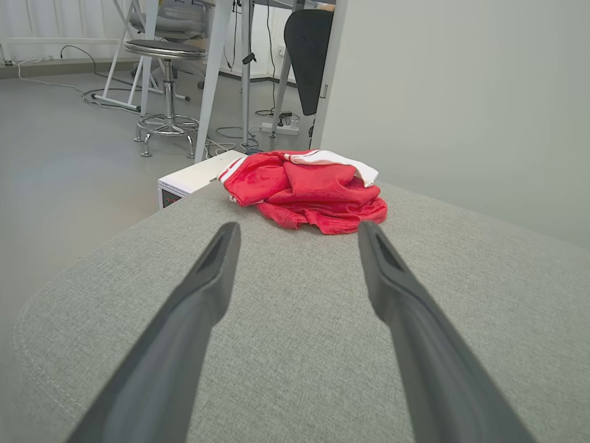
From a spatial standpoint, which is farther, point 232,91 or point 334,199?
point 232,91

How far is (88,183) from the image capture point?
1.102m

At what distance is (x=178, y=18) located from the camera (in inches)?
85.08

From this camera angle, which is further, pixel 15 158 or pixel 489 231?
pixel 15 158

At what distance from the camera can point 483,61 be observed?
57.6 centimetres

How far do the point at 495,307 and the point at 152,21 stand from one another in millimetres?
1831

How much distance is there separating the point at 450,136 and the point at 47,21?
3.023m

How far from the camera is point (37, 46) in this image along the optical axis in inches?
84.20

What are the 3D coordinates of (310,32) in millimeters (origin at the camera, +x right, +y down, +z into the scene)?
(64, -798, 1227)

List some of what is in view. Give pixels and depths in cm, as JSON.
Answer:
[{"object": "garment", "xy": [312, 194], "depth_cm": 35.2}, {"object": "stool", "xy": [164, 53], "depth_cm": 107.6}]

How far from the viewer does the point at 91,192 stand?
105.9cm

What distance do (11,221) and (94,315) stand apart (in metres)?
0.943

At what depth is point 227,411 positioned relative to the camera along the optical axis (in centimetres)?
20.7

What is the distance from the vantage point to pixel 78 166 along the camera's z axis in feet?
3.945

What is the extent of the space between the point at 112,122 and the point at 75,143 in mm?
352

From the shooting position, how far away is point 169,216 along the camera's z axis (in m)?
0.378

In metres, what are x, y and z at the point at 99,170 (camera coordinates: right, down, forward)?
(-0.804, -0.209, 1.191)

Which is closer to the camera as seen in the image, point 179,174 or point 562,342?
point 562,342
